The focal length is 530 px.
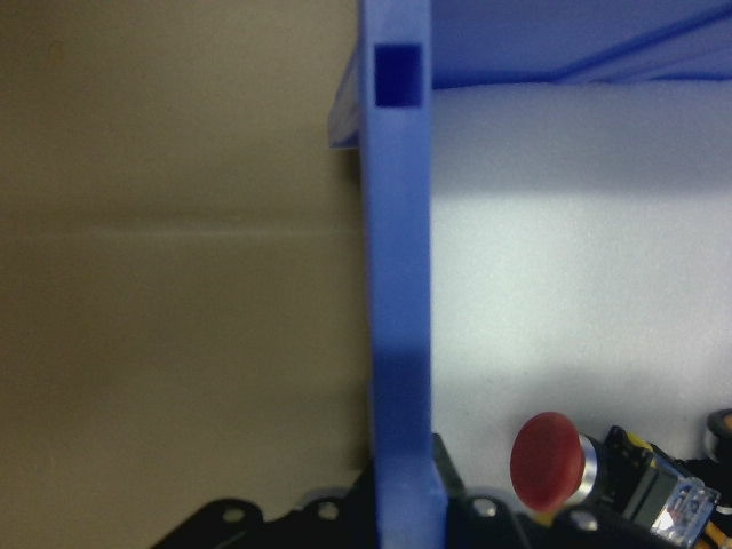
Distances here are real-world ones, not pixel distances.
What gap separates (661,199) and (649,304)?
45 millimetres

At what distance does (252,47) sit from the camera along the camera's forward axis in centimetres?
24.0

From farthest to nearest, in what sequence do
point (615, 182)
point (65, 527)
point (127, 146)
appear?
point (65, 527)
point (127, 146)
point (615, 182)

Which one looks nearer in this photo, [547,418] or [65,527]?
[547,418]

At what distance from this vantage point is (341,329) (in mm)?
265

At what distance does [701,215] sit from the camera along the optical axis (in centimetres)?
22.4

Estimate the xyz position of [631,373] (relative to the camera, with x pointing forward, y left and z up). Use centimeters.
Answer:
(23.3, -11.5, -4.4)

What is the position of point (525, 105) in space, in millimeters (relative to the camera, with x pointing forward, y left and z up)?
(210, -62, 67)

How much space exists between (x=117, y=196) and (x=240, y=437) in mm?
133

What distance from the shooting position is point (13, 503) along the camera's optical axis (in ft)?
0.874

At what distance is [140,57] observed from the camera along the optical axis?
23.7cm

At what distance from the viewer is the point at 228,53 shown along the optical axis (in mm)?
239

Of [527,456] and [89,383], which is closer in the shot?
[527,456]

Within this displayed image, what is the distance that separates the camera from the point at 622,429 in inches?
8.77

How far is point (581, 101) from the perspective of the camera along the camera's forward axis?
0.211 meters

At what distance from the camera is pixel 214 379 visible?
264mm

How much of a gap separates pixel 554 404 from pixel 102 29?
260 millimetres

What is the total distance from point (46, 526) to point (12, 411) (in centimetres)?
6.4

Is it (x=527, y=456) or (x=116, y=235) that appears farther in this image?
(x=116, y=235)

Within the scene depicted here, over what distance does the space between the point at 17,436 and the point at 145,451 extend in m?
0.062

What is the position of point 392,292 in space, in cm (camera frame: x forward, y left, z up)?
(9.2, -0.4, -0.3)

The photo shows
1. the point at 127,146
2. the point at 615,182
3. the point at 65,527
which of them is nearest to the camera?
the point at 615,182

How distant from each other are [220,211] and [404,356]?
17.9 centimetres
